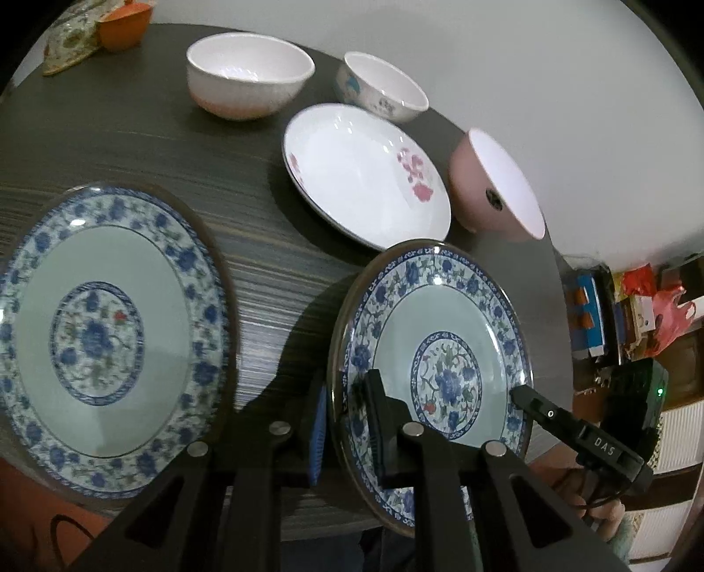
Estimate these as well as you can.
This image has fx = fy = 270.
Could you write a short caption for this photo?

A black gripper reaches over a dark table set with patterned dishes.

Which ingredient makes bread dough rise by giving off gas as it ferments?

Yeast

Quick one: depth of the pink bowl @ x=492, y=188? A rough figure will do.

213 mm

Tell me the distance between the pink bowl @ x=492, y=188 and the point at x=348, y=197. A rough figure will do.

137 mm

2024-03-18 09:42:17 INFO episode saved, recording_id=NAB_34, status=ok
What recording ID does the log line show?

The recording ID is NAB_34.

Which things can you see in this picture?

There are plates and bowls on a dark table, parts of a black gripper, and some clutter off to the right.

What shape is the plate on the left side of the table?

Round

